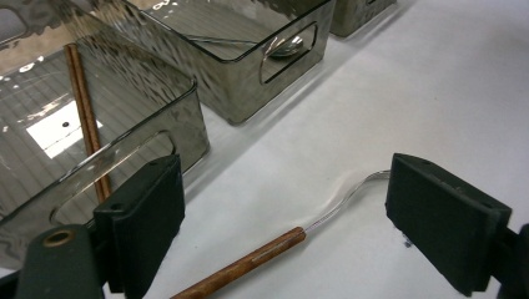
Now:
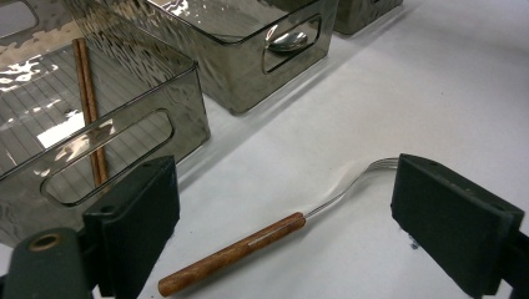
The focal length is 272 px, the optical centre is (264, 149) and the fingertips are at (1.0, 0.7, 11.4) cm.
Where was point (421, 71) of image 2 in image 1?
[415, 75]
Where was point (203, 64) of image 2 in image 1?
[201, 75]
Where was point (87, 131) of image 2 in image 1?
[94, 160]
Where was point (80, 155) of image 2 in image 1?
[87, 182]
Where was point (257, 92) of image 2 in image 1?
[255, 102]
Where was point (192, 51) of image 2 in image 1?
[189, 63]
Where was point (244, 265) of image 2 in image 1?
[247, 280]
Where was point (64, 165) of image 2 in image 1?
[72, 193]
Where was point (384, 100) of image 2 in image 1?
[379, 106]
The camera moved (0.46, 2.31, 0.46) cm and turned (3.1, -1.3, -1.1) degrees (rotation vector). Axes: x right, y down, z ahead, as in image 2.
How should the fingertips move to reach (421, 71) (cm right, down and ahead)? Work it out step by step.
Match in image 1: (415, 75)
Lens distortion: small
Corrected for the turn = (415, 75) rotated by (-3.1, 1.3, 1.1) degrees = (422, 93)
Parallax in y = 93 − 71 = 22 px
Pixels from centre = 93 − 149 = -56 px
Depth = (focal length × move down − pixels from centre × move ahead) / parallax = (272 × 2.31 − (-56) × 0.46) / 22 = (628.32 − (-25.76)) / 22 = 654.08 / 22 = 29.7 cm
Right of the camera ≈ 17.3 cm
Down from the camera ≈ -8.6 cm
From the fingertips = (right, down, depth) − fingertips = (17.3, -8.6, 29.7) − (1.0, 0.7, 11.4) = (16.3, -9.3, 18.3) cm
Between the fingers? no
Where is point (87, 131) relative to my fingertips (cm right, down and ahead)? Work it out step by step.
Match in image 1: (94, 160)
Lens distortion: small
Corrected for the turn = (94, 160) rotated by (-3.1, 1.3, 1.1) degrees = (102, 171)
Parallax in y = 171 − 131 = 40 px
Pixels from centre = 171 − 149 = 22 px
Depth = (focal length × move down − pixels from centre × move ahead) / parallax = (272 × 2.31 − 22 × 0.46) / 40 = (628.32 − 10.12) / 40 = 618.2 / 40 = 15.5 cm
Right of the camera = (x − centre x) × depth / focal length = (87 − 264) × 15.5 / 272 = -10.1 cm
Down from the camera = (y − centre y) × depth / focal length = (131 − 149) × 15.5 / 272 = -1.0 cm
From the fingertips = (right, down, depth) − fingertips = (-10.1, -1.0, 15.5) − (1.0, 0.7, 11.4) = (-11.1, -1.7, 4.1) cm
Between the fingers? no
